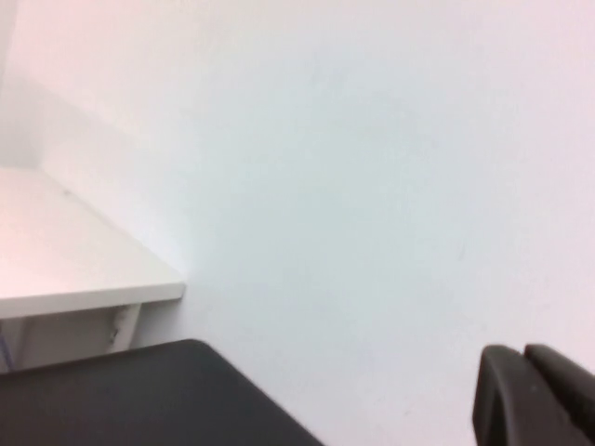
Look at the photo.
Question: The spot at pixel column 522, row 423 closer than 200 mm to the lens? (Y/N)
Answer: Y

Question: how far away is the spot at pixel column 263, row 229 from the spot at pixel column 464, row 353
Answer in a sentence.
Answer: From the spot at pixel column 464, row 353 to the spot at pixel column 263, row 229 it is 342 mm.

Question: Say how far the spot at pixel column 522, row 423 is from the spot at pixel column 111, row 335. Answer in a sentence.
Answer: The 3D distance between the spot at pixel column 522, row 423 and the spot at pixel column 111, row 335 comes to 989 mm.

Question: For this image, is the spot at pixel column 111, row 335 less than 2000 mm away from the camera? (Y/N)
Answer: Y

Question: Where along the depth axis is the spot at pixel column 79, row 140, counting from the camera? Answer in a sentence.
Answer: The spot at pixel column 79, row 140 appears at a camera distance of 1141 mm.

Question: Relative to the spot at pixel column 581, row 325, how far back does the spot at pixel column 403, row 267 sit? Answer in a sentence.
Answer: Along the viewing axis, the spot at pixel column 403, row 267 lies beyond the spot at pixel column 581, row 325 by 119 mm.

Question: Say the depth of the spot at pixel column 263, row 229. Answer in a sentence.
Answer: The distance between the lens and the spot at pixel column 263, row 229 is 844 mm.

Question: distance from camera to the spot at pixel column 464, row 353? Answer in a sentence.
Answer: Relative to the camera, the spot at pixel column 464, row 353 sits at a depth of 644 mm.

